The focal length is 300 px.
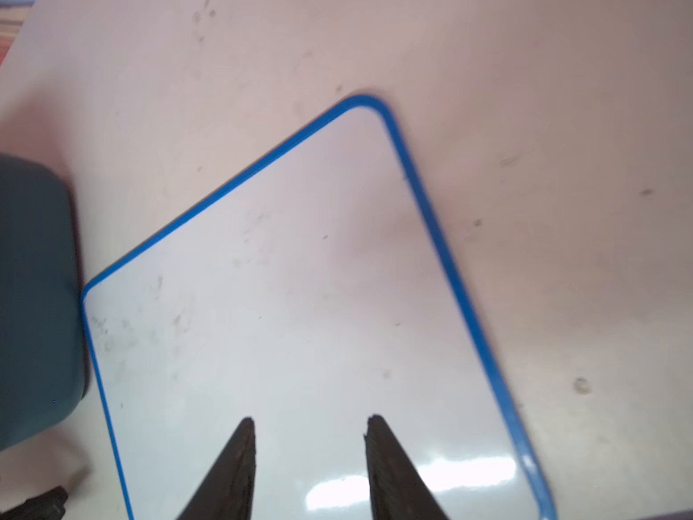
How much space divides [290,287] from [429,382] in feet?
0.297

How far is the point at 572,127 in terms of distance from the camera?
0.137 m

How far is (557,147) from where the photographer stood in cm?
13.9

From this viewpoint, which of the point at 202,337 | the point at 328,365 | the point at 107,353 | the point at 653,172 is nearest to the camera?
the point at 653,172

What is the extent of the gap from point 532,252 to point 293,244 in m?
0.120

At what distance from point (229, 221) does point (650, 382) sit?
219 millimetres

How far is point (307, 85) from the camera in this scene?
17.7cm

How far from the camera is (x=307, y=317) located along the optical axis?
178mm

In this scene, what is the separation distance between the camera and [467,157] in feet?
0.491

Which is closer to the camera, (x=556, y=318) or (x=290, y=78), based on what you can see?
(x=556, y=318)

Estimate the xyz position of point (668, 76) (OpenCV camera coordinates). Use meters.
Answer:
(0.120, -0.064, 0.128)

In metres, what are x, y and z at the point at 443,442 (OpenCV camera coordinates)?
(0.047, 0.084, 0.154)

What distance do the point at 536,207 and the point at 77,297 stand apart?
35.0cm

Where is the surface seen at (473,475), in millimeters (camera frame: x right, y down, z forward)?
(59, 96, 150)

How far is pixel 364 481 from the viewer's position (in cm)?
16.8

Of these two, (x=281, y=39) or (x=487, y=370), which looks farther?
(x=281, y=39)

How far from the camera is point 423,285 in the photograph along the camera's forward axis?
157 millimetres

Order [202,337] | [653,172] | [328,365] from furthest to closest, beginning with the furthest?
1. [202,337]
2. [328,365]
3. [653,172]

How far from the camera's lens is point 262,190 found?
0.187m

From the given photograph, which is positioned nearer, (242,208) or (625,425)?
(625,425)

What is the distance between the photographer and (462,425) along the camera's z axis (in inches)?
5.96

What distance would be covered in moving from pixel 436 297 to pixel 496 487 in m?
0.085

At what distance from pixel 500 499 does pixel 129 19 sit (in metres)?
0.389
